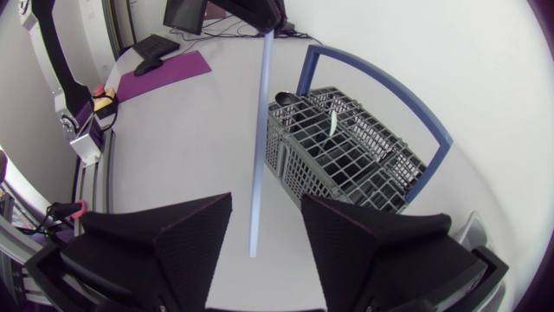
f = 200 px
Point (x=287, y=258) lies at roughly 0.25m from the camera.
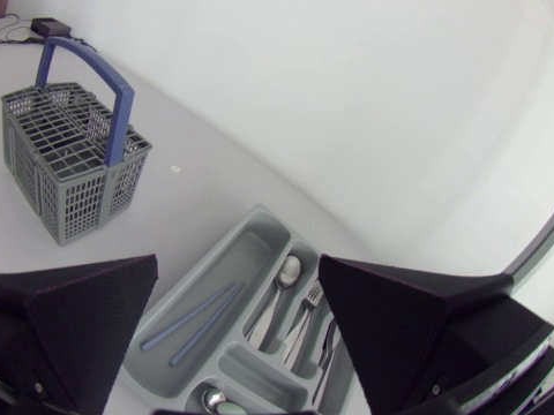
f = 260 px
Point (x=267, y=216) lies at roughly 0.46m from the camera.
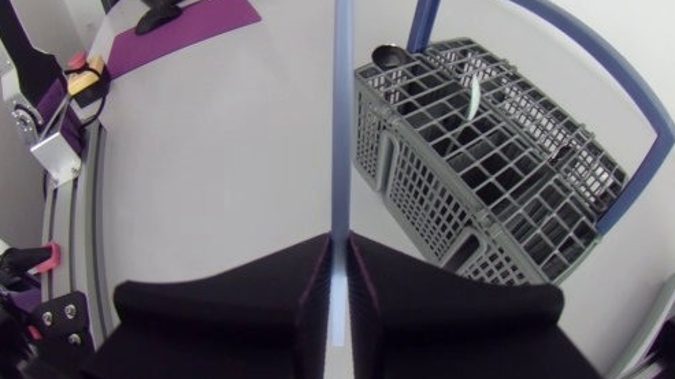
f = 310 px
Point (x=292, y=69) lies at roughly 0.44m from the camera.
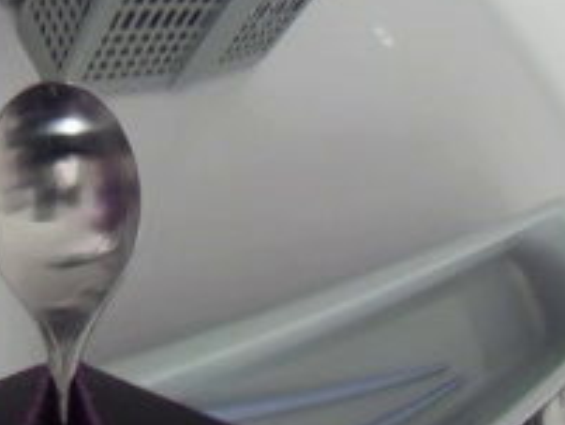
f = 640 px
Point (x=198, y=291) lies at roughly 0.27m from the camera.
